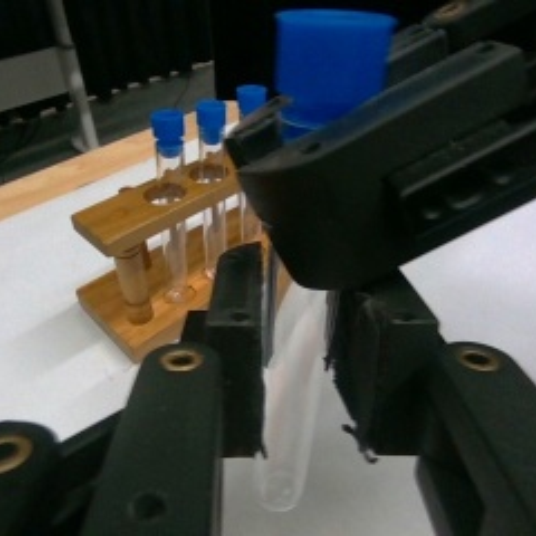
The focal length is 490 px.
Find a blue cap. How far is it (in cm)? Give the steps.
Position in the image: (331, 39)
Endpoints: (278, 68), (385, 68)
Apparent size = 385 - 278 = 107 px
Physical size ~ 1.5 cm
Depth = focal length * physical size / apparent size = 490 * 1.5 / 107 = 6.9 cm
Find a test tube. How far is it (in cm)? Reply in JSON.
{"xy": [211, 108], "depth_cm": 24.9}
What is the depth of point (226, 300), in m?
0.081
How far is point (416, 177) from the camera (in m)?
0.066
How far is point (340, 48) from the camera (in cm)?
6.7
